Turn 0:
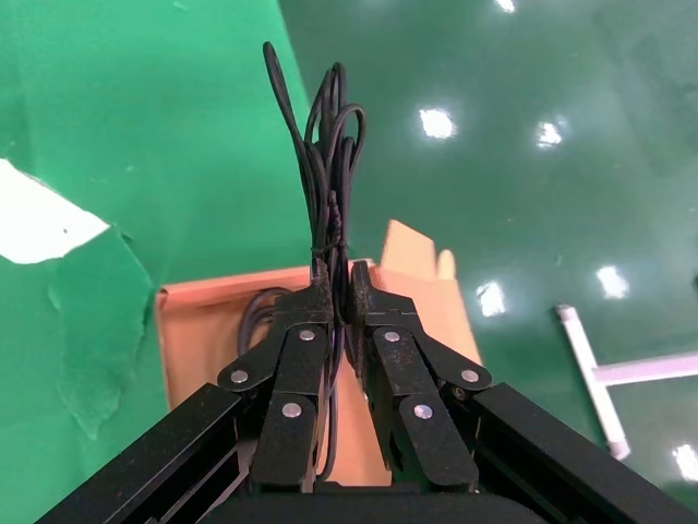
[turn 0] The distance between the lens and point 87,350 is 12.4 inches.
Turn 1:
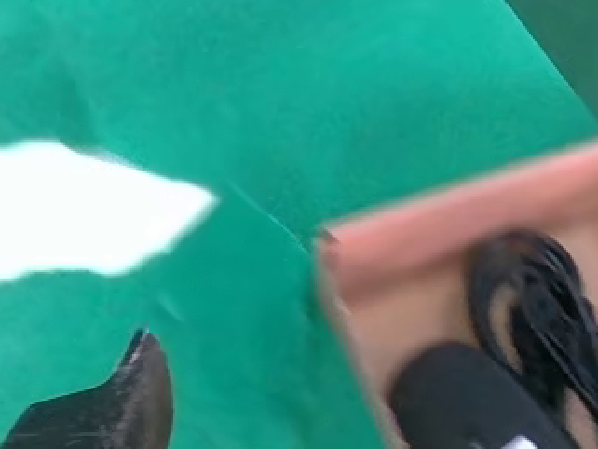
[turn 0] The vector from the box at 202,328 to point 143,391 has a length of 2.4 inches.
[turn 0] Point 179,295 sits 12.5 inches from the camera.
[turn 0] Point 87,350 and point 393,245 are 11.8 inches apart.
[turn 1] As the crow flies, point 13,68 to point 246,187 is 5.7 inches.
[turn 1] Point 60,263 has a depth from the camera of 14.9 inches.
